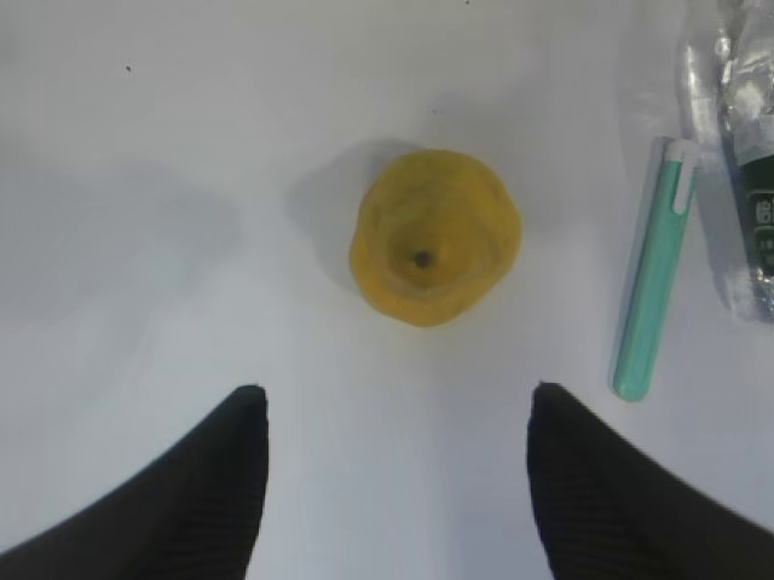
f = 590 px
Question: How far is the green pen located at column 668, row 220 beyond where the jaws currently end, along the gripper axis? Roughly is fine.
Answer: Roughly 7 inches.

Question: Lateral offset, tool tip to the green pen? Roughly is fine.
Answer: 5 inches right.

